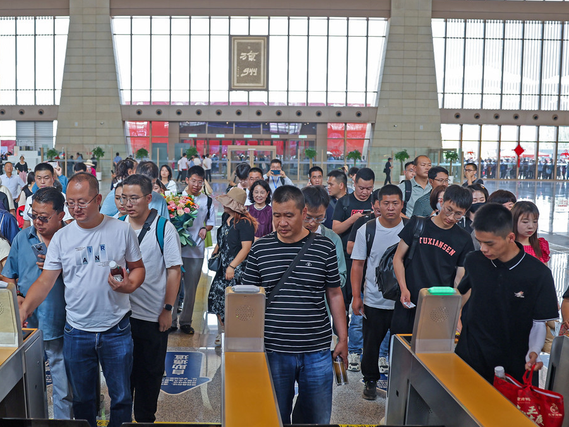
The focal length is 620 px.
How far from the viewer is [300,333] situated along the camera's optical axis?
11.6 ft

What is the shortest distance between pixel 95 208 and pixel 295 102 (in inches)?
1281

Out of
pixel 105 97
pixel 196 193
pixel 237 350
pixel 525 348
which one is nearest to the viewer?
pixel 237 350

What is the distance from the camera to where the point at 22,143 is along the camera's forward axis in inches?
1323

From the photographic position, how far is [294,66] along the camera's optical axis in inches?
1376

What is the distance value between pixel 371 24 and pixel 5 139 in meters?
21.4

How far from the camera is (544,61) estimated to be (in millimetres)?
37628

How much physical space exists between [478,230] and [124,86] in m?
32.6

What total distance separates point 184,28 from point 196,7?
5.96 feet

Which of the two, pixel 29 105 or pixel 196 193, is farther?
pixel 29 105

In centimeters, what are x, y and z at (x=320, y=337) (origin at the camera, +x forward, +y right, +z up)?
(358, 20, -72)

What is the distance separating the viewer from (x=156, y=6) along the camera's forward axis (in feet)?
105

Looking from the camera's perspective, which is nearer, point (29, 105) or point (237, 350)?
point (237, 350)

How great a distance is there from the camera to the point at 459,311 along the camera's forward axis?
10.3ft

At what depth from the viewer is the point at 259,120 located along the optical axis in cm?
3420

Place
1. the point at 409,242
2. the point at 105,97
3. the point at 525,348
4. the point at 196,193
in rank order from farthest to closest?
the point at 105,97 → the point at 196,193 → the point at 409,242 → the point at 525,348

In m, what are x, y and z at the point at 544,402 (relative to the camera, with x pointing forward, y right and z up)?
(3.18, 1.26, -0.92)

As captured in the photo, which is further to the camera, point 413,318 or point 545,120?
point 545,120

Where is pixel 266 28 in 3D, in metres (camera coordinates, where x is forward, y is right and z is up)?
(34.16, -1.08, 10.16)

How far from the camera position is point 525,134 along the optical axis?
38.9 meters

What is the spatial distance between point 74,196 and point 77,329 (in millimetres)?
810

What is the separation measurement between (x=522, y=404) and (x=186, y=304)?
4.32m

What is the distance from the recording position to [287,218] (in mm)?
3509
